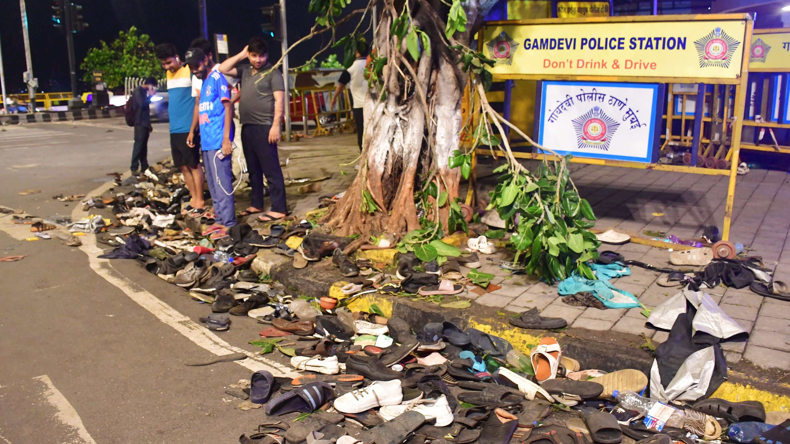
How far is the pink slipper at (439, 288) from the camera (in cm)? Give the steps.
Edges: (418, 288), (464, 287)
Physical size across the line of sight ≈ 36.2 cm
Size in pixels = √((464 − 418)² + (288 − 287)²) = 46 px
Focal length ≈ 640 px
Depth = focal length × physical size / size in pixels = 640 × 36.2 / 46 = 503.7 cm
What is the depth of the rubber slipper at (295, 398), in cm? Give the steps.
Edges: (265, 412), (333, 390)
Physical size across the line of sight ≈ 40.6 cm
Size in pixels = √((333 − 265)² + (412 − 390)²) = 71 px
Depth = focal length × physical size / size in pixels = 640 × 40.6 / 71 = 366.0 cm
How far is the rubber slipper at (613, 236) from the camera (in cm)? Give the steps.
Edges: (598, 233), (628, 241)
Physical size across the line of sight ≈ 29.6 cm
Size in pixels = √((628 − 598)² + (241 − 233)²) = 31 px
Depth = focal length × physical size / size in pixels = 640 × 29.6 / 31 = 611.1 cm
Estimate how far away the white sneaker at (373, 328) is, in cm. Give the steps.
Edges: (355, 326), (388, 329)
Physical size across the line of sight ≈ 24.4 cm
Size in pixels = √((388 − 355)² + (329 − 326)²) = 33 px
Depth = focal length × physical size / size in pixels = 640 × 24.4 / 33 = 473.2 cm
